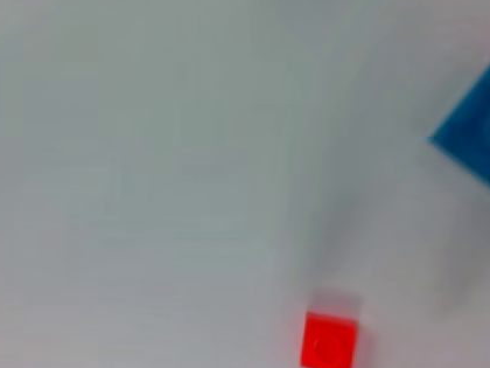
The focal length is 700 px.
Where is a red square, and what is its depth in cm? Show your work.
Position in the image: (330, 344)
Edges: (303, 340), (355, 348)
Size in the image = √((355 - 303)² + (348 - 340)²) = 53 px
Physical size ≈ 1.6 cm
Distance = focal length × physical size / size in the image = 700 × 1.6 / 53 = 21.1 cm
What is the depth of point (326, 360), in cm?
22.3
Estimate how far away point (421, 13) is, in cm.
22.8
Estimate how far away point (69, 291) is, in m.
0.240
